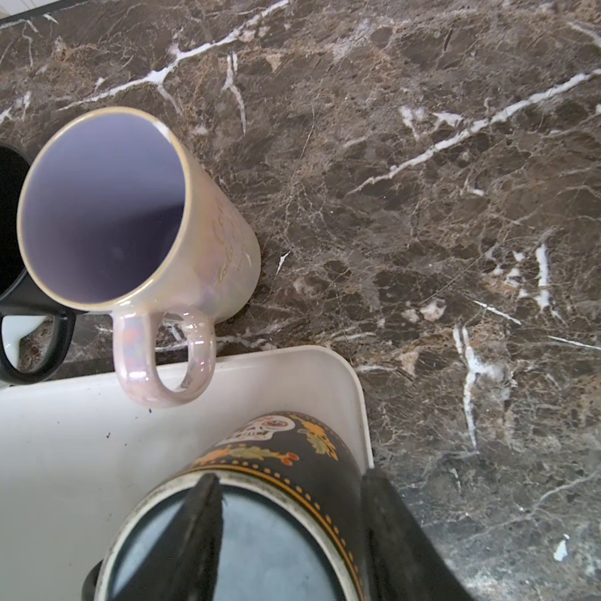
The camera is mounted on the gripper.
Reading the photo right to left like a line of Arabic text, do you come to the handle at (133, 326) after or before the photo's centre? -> after
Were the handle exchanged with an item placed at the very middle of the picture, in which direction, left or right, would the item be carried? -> left
